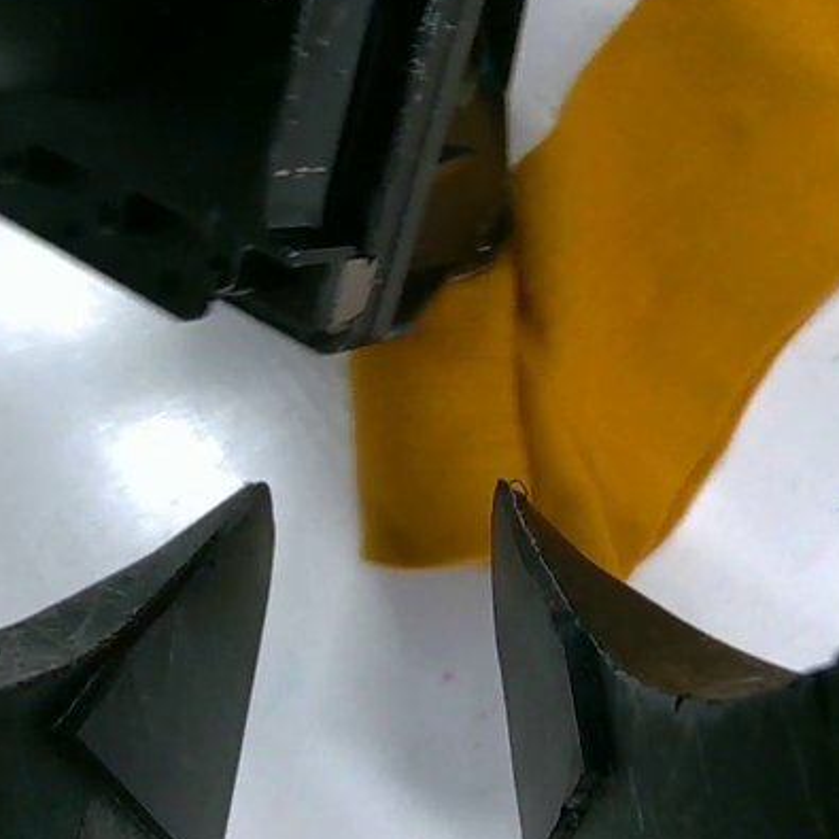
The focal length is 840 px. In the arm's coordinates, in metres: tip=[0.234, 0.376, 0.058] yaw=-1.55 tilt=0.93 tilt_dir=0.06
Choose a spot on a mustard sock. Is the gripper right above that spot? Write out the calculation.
Mustard sock: at (831, 58)
Spot straight below the gripper: (395, 497)
Offset right in the picture ≈ 0.097 m
Offset up in the picture ≈ 0.098 m
Picture right, in the arm's axes = (cos(yaw), sin(yaw)) = (cos(-1.55), sin(-1.55)) = (0.021, -1.000)
Picture up, in the arm's axes = (-sin(yaw), cos(yaw)) = (1.000, 0.021)
Move = offset right × picture right + offset up × picture up = 0.097 × (0.021, -1.000) + 0.098 × (1.000, 0.021) = (0.100, -0.095) m
New position = tip + move = (0.234, 0.376) + (0.100, -0.095) = (0.334, 0.281) m
Length of the move = √(0.100² + (-0.095)²) = 0.138 m
Lined up (within 0.02 m)? 0.138 ≥ 0.02, so no
